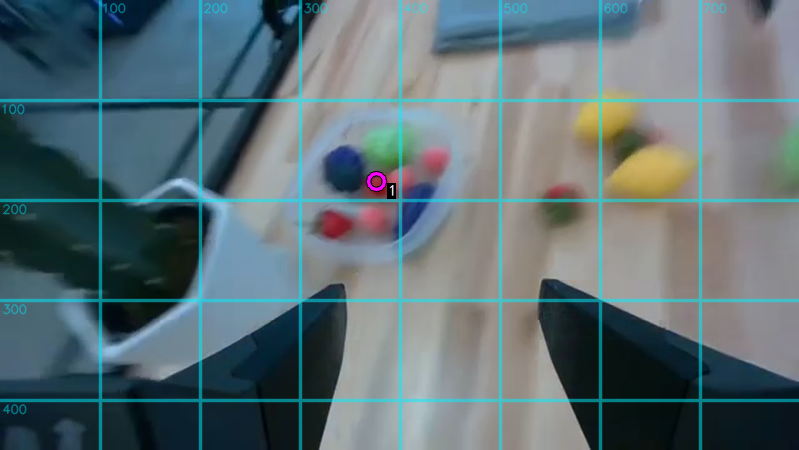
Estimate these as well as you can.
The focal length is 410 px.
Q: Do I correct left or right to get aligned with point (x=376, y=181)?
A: left
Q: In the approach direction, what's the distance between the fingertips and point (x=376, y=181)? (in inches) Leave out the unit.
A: 12.3
